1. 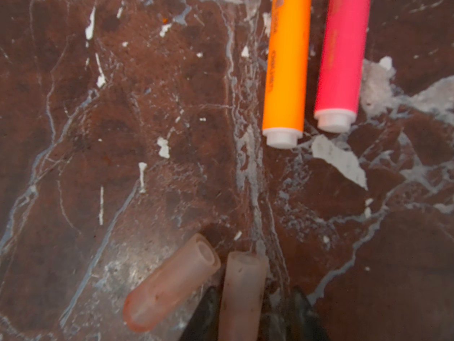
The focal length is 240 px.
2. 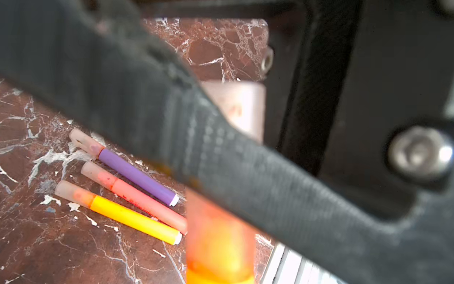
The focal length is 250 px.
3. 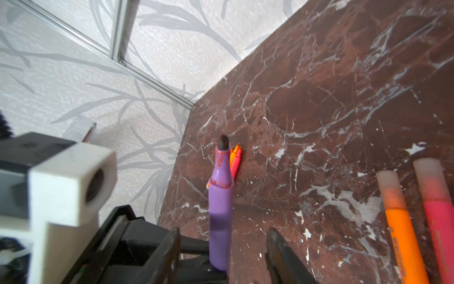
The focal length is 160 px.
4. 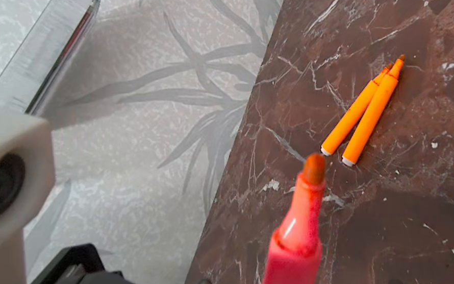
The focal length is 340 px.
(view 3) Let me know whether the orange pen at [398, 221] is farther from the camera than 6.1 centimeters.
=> yes
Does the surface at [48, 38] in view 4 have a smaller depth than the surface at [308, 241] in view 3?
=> no
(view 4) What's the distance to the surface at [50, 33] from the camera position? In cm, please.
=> 58.1
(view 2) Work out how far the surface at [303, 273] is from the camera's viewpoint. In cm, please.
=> 32.3
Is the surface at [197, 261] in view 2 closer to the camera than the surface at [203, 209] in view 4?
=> yes
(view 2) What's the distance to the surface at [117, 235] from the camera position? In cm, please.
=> 24.7
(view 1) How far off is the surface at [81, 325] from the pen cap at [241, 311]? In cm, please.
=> 7.1
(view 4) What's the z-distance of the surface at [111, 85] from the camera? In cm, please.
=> 71.4
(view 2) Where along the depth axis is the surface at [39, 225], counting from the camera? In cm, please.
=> 22.0
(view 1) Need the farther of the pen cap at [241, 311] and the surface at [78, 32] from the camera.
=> surface at [78, 32]
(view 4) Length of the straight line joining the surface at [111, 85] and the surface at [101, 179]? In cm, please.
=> 16.6
